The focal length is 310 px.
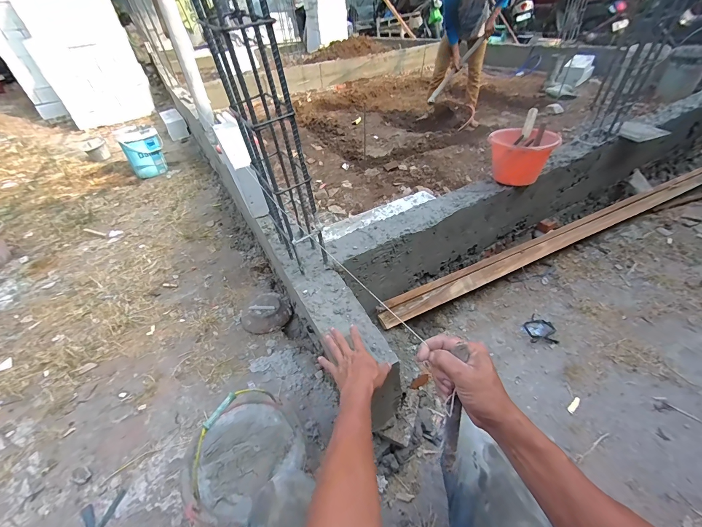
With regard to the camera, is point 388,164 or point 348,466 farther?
point 388,164

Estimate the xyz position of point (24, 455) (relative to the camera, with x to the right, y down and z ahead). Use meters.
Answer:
(-0.968, 0.570, 0.909)

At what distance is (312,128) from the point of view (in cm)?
248.1

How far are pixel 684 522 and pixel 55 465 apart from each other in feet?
5.199

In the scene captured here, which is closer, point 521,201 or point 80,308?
point 521,201

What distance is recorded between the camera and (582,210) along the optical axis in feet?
5.209

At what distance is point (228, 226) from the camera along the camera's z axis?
182.9 centimetres

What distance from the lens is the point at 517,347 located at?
1045 mm

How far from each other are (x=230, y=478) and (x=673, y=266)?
1.781 meters

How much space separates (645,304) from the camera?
1135mm

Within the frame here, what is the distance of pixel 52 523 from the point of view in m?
0.777

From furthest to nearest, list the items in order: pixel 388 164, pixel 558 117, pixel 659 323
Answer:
pixel 558 117 > pixel 388 164 > pixel 659 323

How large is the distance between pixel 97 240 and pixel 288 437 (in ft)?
5.909

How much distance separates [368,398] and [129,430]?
0.904 meters

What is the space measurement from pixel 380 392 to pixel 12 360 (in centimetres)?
146.5

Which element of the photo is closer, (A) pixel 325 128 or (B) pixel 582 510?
(B) pixel 582 510

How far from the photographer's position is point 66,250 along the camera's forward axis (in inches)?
68.42

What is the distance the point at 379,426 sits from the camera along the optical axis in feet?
2.609

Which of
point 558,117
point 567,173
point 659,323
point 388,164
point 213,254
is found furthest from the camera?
point 558,117

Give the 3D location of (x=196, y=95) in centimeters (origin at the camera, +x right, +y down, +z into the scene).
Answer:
(-90.6, -98.0, 179.5)

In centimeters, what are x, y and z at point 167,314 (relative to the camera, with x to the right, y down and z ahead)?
(-79.4, 22.0, 132.8)

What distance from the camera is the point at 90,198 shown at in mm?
2213

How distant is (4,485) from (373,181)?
1872 mm
